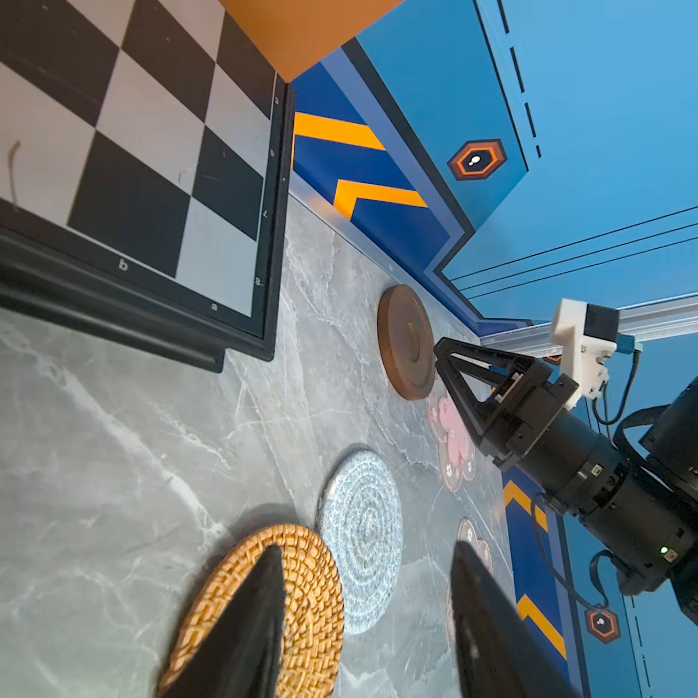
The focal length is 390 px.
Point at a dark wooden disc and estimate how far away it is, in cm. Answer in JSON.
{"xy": [403, 321], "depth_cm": 38.6}
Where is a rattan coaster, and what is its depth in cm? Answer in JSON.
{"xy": [310, 629], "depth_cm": 21.2}
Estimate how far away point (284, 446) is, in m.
0.23
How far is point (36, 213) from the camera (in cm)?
11.1
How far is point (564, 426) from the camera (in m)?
0.28
